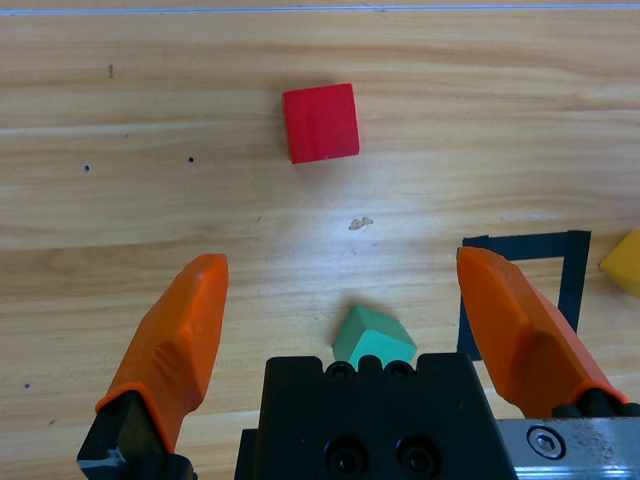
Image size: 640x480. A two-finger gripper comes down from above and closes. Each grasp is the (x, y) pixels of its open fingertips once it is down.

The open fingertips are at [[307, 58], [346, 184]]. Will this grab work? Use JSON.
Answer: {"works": true}

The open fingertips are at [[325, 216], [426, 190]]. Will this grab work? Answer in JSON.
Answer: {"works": false, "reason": "misses"}

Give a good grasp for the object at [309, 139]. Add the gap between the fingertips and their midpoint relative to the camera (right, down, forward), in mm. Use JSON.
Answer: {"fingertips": [[268, 133], [365, 119]], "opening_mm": 63, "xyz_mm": [-1, -75, 252]}

